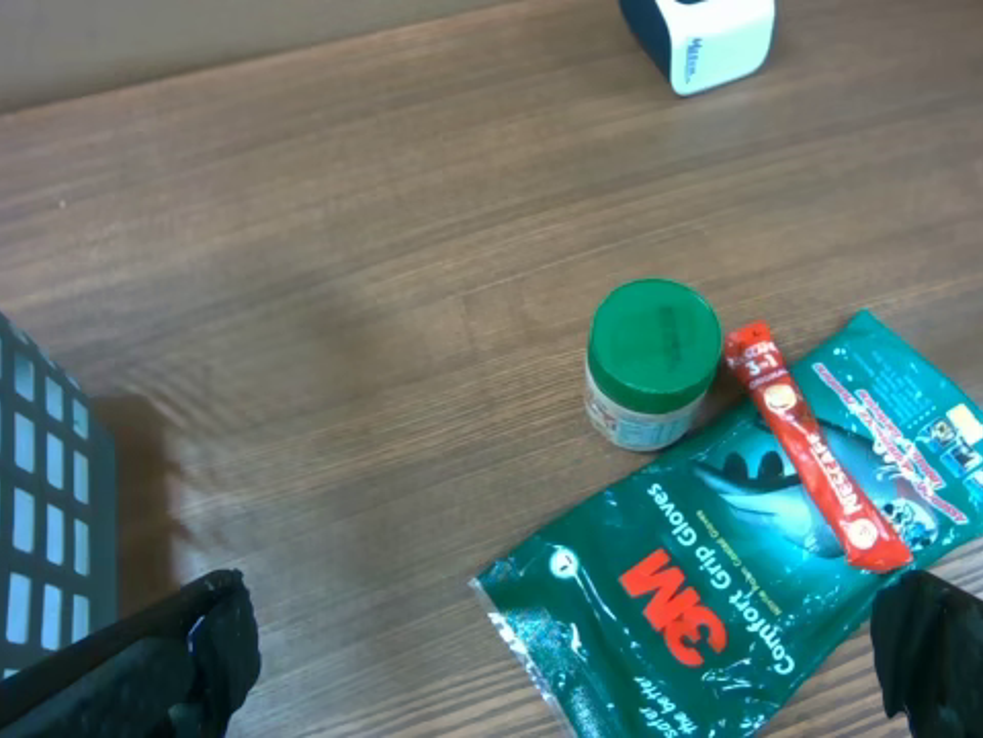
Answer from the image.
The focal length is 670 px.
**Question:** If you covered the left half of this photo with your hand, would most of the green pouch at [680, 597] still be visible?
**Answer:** Yes

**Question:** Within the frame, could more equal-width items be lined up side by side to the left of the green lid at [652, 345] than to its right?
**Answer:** Yes

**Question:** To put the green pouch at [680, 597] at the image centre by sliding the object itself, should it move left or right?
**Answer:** Left

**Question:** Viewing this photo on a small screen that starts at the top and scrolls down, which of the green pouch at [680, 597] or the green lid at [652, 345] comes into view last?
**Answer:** The green pouch

